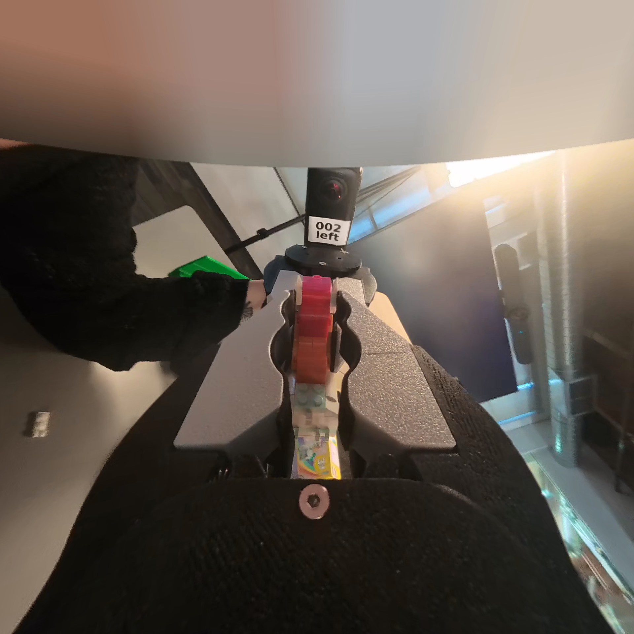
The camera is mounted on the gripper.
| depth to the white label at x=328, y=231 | 25.9 cm |
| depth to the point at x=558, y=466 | 410.2 cm |
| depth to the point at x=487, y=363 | 199.6 cm |
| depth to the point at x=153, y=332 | 28.1 cm |
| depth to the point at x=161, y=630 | 3.7 cm |
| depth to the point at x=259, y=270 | 305.3 cm |
